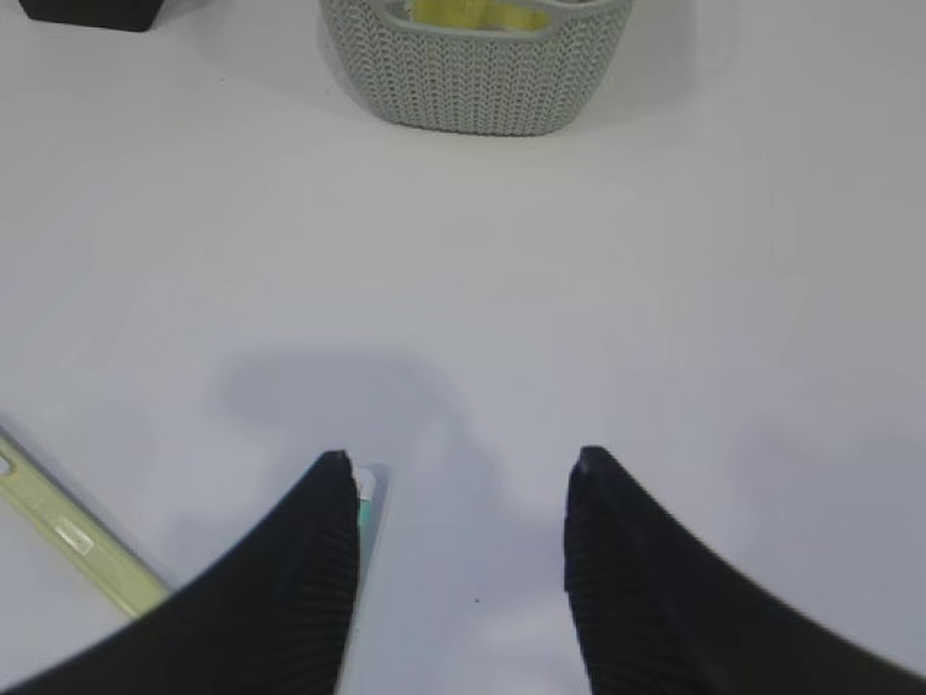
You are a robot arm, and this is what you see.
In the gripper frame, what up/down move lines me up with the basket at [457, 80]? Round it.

4 centimeters up

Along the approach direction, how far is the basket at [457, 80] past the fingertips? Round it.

25 centimeters

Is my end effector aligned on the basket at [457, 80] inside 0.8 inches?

no

